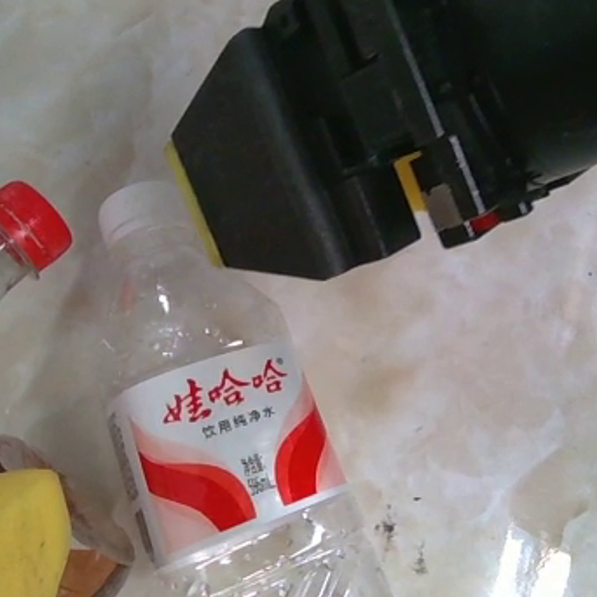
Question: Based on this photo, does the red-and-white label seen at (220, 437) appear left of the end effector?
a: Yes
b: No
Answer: a: Yes

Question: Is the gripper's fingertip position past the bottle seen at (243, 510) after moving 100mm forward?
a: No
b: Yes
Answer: b: Yes

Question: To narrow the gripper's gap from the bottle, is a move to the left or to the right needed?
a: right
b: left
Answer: b: left

